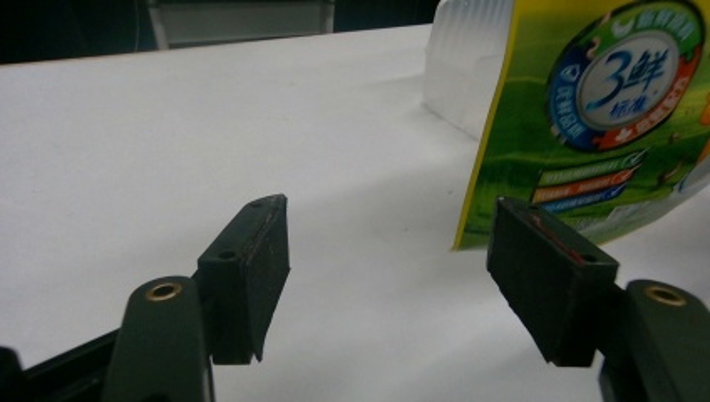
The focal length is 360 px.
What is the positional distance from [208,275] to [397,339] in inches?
5.08

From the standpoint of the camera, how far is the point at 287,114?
320 millimetres

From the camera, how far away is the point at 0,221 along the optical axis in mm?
202

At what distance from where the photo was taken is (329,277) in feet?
0.65

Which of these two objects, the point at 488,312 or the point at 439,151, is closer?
the point at 488,312

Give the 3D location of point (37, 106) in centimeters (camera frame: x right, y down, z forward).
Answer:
(-25.6, -7.7, 29.1)

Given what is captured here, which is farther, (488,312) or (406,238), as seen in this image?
(406,238)

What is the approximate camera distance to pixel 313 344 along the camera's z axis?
16.9cm

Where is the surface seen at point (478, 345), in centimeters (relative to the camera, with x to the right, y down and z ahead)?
(6.0, 7.0, 17.7)

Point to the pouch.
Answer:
(595, 118)

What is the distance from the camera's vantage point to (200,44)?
61.06 inches

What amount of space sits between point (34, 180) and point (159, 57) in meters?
0.20

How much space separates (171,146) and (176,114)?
0.05 metres

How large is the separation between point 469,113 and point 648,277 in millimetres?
173

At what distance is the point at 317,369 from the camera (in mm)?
161

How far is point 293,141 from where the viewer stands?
0.29 m

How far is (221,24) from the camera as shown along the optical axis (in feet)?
5.08

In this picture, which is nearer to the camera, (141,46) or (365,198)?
(365,198)
